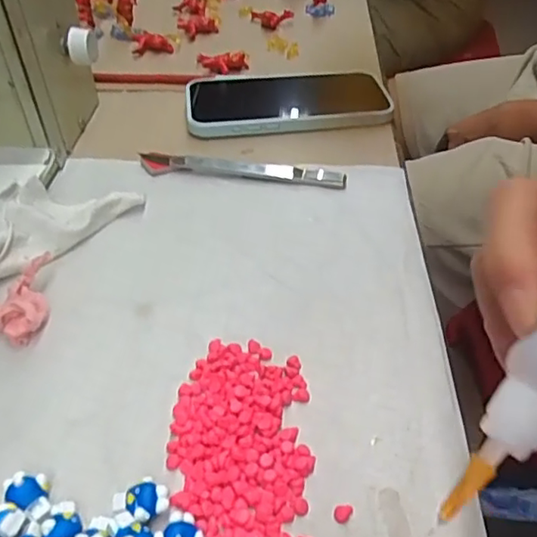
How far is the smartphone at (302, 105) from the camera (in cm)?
48.9
